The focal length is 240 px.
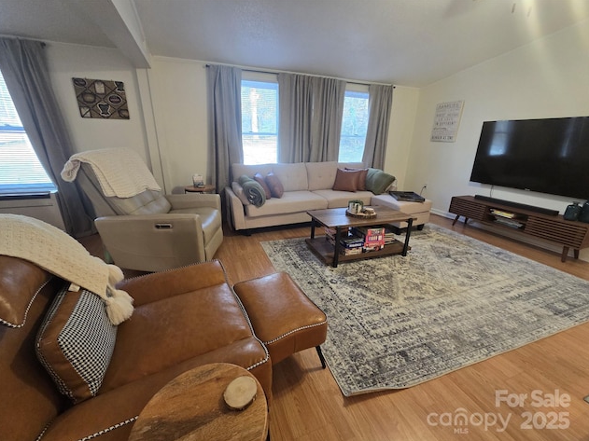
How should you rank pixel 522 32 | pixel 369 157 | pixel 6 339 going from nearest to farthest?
pixel 6 339 < pixel 522 32 < pixel 369 157

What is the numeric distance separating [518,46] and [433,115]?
1270 mm

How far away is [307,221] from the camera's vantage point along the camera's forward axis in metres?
3.32

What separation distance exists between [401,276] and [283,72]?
3148 mm

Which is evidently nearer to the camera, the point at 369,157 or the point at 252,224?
the point at 252,224

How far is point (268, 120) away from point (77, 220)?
111 inches

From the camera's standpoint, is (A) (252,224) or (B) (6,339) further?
(A) (252,224)

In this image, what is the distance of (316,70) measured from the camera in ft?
11.4

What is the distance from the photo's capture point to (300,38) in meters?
2.72

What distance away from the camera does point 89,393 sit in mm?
715

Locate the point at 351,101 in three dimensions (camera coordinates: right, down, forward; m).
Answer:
(0.97, -2.04, 4.07)

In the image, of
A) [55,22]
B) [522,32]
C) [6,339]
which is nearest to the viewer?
[6,339]

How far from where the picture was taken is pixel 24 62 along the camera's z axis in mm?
2381

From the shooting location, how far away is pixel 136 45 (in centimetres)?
222

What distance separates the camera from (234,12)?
2.31 m

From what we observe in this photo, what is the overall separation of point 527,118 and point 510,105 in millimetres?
297

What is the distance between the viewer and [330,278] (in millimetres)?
2120

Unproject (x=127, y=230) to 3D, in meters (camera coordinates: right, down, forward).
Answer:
(-1.29, 0.08, 1.82)

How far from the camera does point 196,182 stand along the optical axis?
3168mm

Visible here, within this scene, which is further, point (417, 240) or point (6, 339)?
point (417, 240)

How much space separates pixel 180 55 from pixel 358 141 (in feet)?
9.89

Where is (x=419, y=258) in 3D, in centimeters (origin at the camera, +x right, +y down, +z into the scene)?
(132, 40, 251)

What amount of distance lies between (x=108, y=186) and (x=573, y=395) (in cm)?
311
